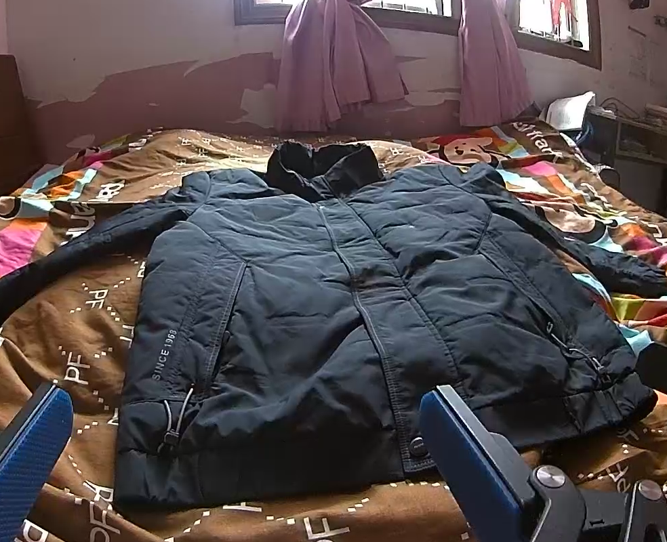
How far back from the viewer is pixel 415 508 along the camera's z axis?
24.2cm

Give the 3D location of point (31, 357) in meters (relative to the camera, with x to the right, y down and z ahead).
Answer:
(-0.319, 0.097, 0.359)

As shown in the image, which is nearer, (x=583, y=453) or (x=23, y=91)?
(x=583, y=453)

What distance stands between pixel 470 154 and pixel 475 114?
31.0cm

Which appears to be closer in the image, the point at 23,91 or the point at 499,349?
the point at 499,349

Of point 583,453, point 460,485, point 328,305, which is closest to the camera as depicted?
point 460,485

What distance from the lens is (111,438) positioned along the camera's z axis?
292 millimetres

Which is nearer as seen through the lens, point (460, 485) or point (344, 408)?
point (460, 485)

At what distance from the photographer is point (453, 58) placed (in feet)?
5.095

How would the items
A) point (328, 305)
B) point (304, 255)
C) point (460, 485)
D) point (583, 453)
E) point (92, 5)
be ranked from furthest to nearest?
point (92, 5), point (304, 255), point (328, 305), point (583, 453), point (460, 485)

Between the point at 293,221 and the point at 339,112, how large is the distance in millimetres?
950

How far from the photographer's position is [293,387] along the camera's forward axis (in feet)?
1.116

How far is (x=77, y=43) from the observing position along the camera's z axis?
1244 millimetres

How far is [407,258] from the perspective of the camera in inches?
20.25

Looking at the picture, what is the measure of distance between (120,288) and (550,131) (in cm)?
160.1

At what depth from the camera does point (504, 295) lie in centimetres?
41.5

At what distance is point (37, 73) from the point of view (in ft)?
4.074

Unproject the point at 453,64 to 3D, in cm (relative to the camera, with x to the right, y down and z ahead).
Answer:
(54.1, -84.3, 156.3)

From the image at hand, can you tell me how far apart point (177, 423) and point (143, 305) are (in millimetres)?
152

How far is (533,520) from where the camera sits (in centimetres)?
6.5

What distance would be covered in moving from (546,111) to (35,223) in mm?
1978

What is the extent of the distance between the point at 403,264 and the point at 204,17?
4.485 ft

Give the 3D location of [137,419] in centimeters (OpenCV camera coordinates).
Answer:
(-14.5, 11.6, 28.2)
